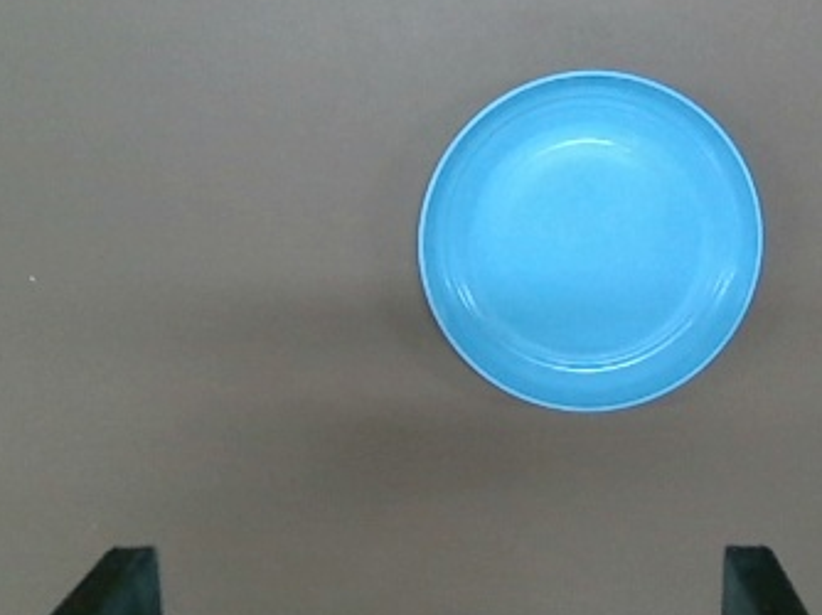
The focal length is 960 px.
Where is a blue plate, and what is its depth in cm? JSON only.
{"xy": [591, 234], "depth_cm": 56.3}
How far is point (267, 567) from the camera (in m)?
0.589
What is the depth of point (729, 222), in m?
0.558
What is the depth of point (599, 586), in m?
0.598
